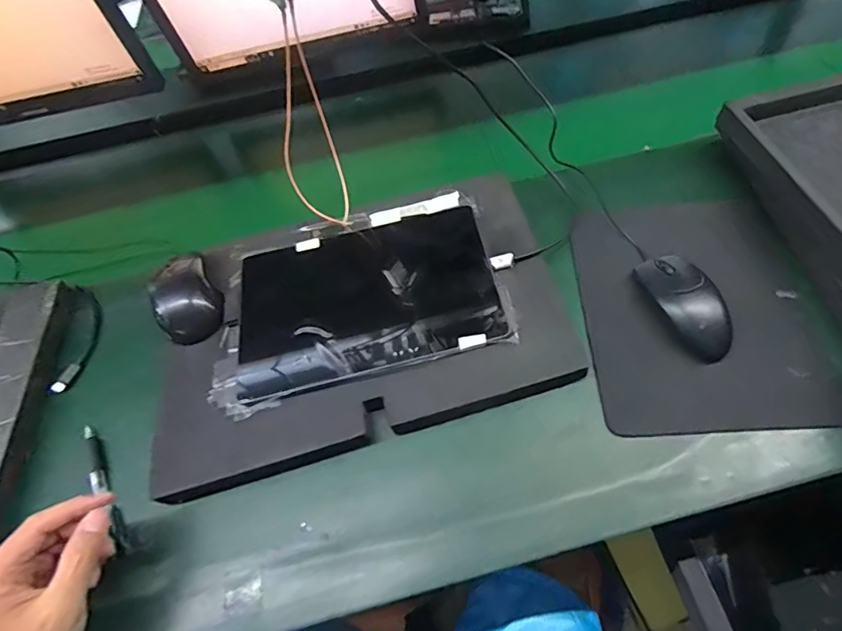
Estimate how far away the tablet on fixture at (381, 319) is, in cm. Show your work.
Edge pixels: (208, 395), (510, 307)
Actual size across the line of sight ≈ 32.1 cm
Size in the image = √((510 - 208)² + (395 - 307)²) = 315 px
Focal length ≈ 490 px
Depth = focal length · actual size / size in the image = 490 · 32.1 / 315 = 49.9 cm
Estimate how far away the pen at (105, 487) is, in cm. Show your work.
Edge pixels: (85, 426), (121, 554)
Actual size across the line of sight ≈ 11.7 cm
Size in the image = √((121 - 85)² + (554 - 426)²) = 133 px
Depth = focal length · actual size / size in the image = 490 · 11.7 / 133 = 43.1 cm
